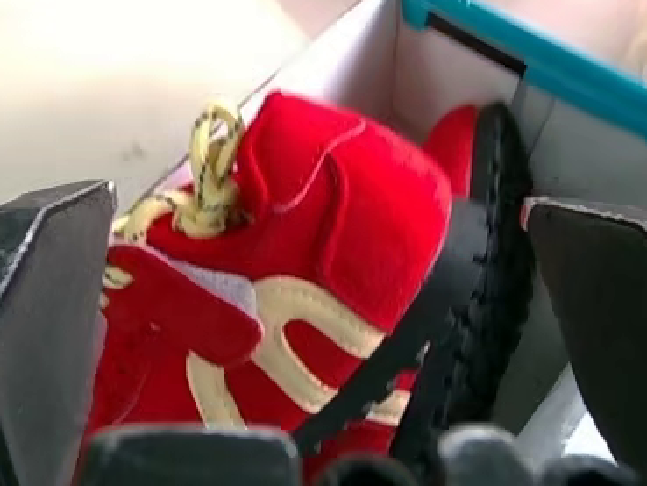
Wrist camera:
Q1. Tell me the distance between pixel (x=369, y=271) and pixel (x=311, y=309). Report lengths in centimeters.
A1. Approximately 1.7 cm.

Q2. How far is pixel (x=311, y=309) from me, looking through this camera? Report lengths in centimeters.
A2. Approximately 17.4 cm.

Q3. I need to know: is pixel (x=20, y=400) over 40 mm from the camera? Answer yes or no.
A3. Yes.

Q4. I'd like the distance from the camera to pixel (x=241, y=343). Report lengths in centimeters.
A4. Approximately 17.7 cm.

